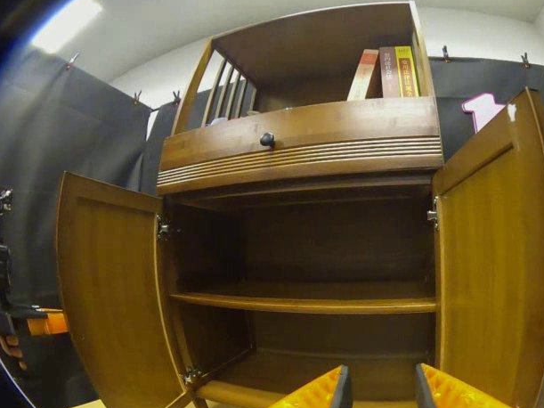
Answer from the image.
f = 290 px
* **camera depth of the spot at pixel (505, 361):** 5.3 in
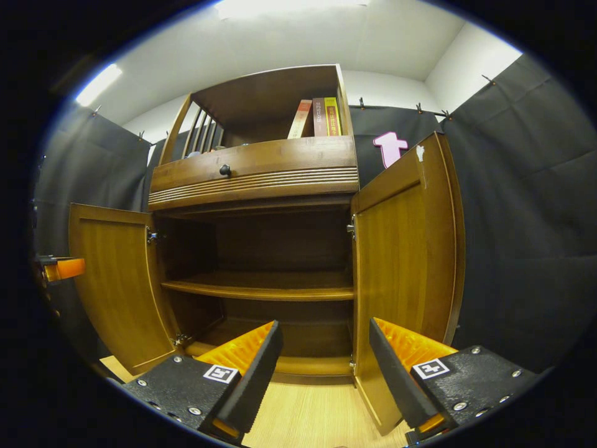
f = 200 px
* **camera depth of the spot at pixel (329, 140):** 16.4 in
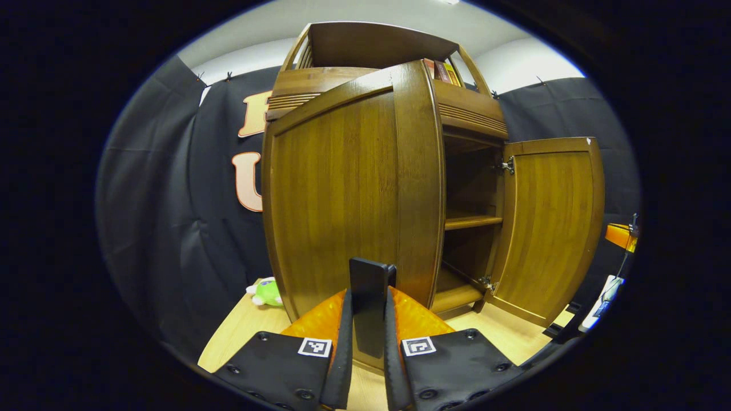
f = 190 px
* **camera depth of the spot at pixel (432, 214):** 4.7 in
